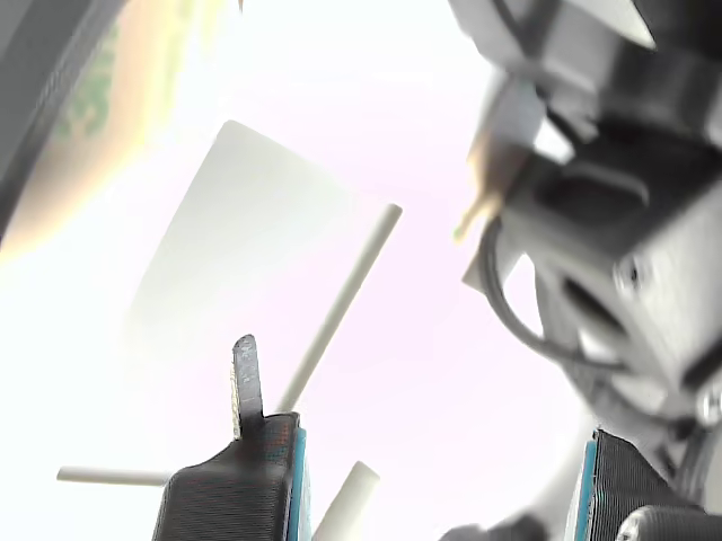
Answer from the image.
I'd like the distance from the camera to point (202, 129). Give it in metres.
=> 0.171 meters.
What's the range from the camera to point (21, 384), in metres?
=> 0.164 meters.
Point (27, 327) or point (49, 508): which one is nearer the camera?
=> Point (27, 327).
For this image, determine the depth of point (76, 259). Give it in metres.
=> 0.161 meters.
Can you tell how far point (203, 229) is from the camera, in metres?
=> 0.187 meters.
Depth to point (69, 437), please. Give it in metres.
=> 0.182 meters.
What distance is there between point (202, 129) and point (49, 508), in metres?
=> 0.109 meters.
